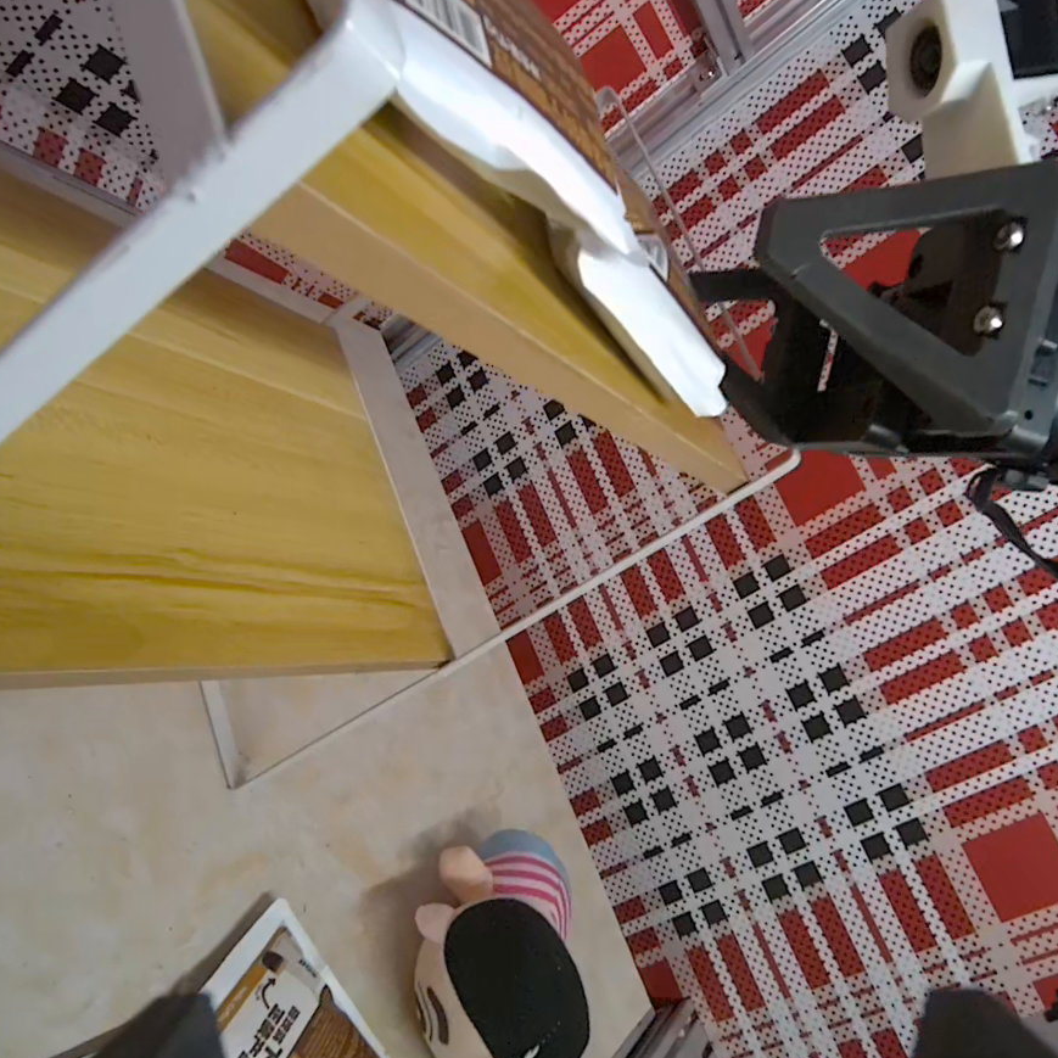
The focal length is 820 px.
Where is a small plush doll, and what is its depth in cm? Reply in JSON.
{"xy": [500, 996], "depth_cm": 47.4}
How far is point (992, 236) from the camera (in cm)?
22.5
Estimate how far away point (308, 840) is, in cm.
50.7
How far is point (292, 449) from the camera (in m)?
0.389
